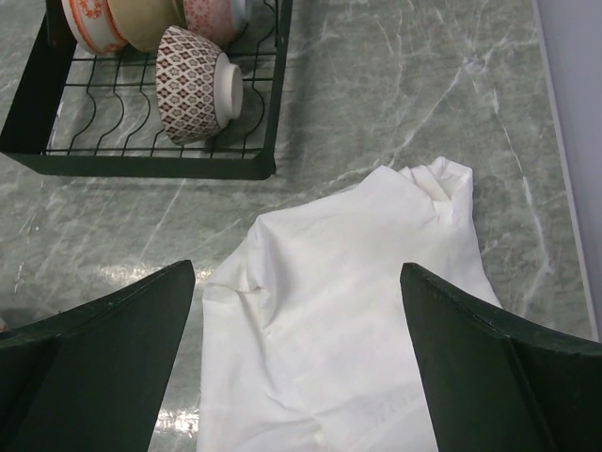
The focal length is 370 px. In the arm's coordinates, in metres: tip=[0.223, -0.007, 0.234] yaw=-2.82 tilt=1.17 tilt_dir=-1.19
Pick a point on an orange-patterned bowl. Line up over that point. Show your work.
Orange-patterned bowl: at (90, 21)
Where the gripper would land: (334, 308)
Offset right in the image ≈ -0.259 m
Offset up in the image ≈ 0.304 m
Image right, in the arm's axes = (cos(yaw), sin(yaw)) = (cos(-2.82), sin(-2.82)) = (-0.949, -0.316)
Image up, in the arm's axes = (-sin(yaw), cos(yaw)) = (0.316, -0.949)
Move = offset right × image right + offset up × image up = -0.259 × (-0.949, -0.316) + 0.304 × (0.316, -0.949) = (0.342, -0.207) m
Goal = tip + move = (0.223, -0.007) + (0.342, -0.207) = (0.565, -0.214) m
Length of the move = √(0.342² + (-0.207)²) = 0.400 m
Already lined up (within 0.02 m)? 0.400 ≥ 0.02, so no
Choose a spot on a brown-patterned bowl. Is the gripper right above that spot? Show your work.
Brown-patterned bowl: at (199, 84)
Where the gripper would land: (334, 308)
Offset right in the image ≈ -0.114 m
Offset up in the image ≈ 0.195 m
Image right, in the arm's axes = (cos(yaw), sin(yaw)) = (cos(-2.82), sin(-2.82)) = (-0.949, -0.316)
Image up, in the arm's axes = (-sin(yaw), cos(yaw)) = (0.316, -0.949)
Move = offset right × image right + offset up × image up = -0.114 × (-0.949, -0.316) + 0.195 × (0.316, -0.949) = (0.170, -0.149) m
Goal = tip + move = (0.223, -0.007) + (0.170, -0.149) = (0.393, -0.156) m
Length of the move = √(0.170² + (-0.149)²) = 0.226 m
Lined up (within 0.02 m)? 0.226 ≥ 0.02, so no
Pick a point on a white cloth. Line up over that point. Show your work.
White cloth: at (310, 369)
Where the gripper would land: (334, 308)
Offset right in the image ≈ -0.023 m
Offset up in the image ≈ -0.056 m
Image right, in the arm's axes = (cos(yaw), sin(yaw)) = (cos(-2.82), sin(-2.82)) = (-0.949, -0.316)
Image up, in the arm's axes = (-sin(yaw), cos(yaw)) = (0.316, -0.949)
Move = offset right × image right + offset up × image up = -0.023 × (-0.949, -0.316) + (-0.056) × (0.316, -0.949) = (0.004, 0.060) m
Goal = tip + move = (0.223, -0.007) + (0.004, 0.060) = (0.227, 0.053) m
Length of the move = √(0.004² + 0.060²) = 0.060 m
Already lined up (within 0.02 m)? 0.060 ≥ 0.02, so no
